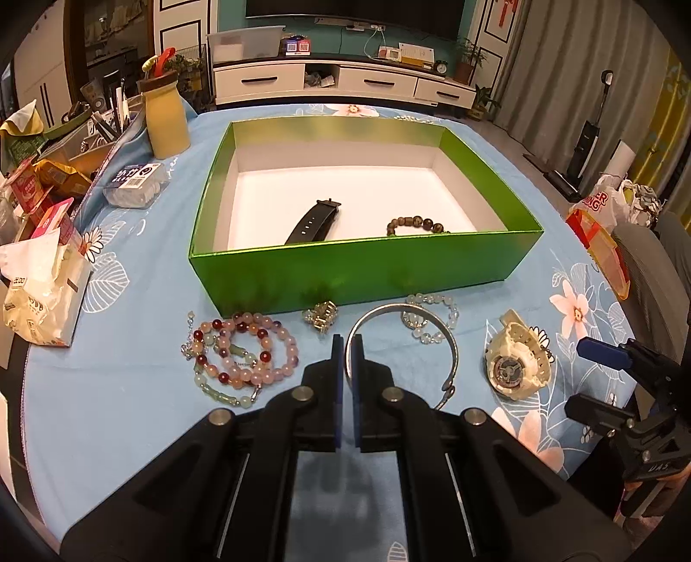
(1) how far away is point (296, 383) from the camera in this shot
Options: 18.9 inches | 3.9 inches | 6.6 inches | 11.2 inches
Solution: 6.6 inches
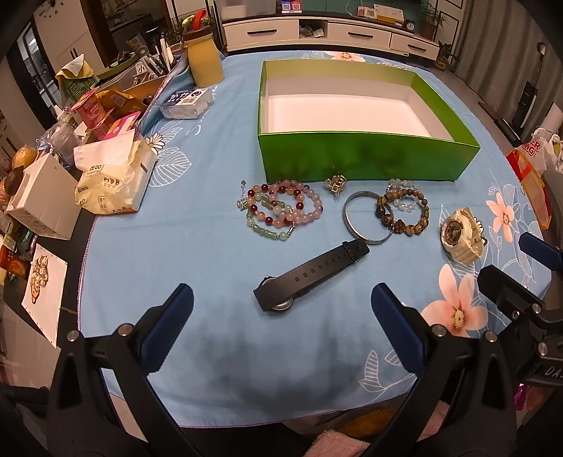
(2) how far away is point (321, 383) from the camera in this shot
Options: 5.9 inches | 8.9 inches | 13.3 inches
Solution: 5.9 inches
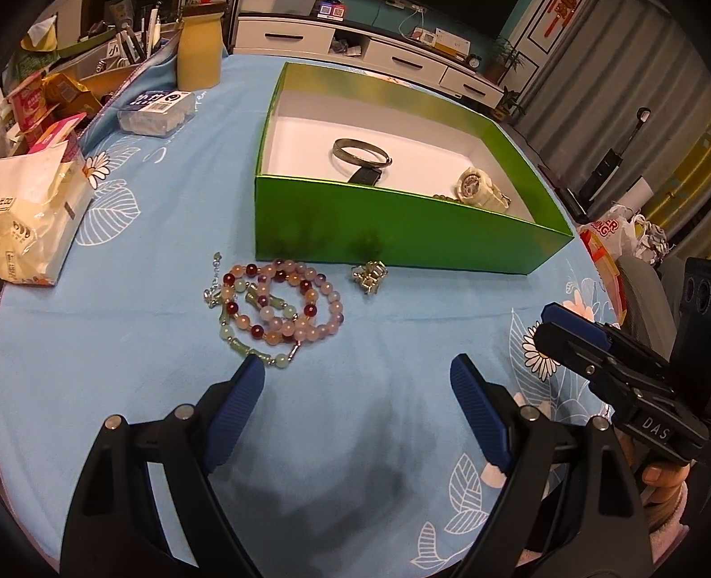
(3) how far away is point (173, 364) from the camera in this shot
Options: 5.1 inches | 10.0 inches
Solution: 5.1 inches
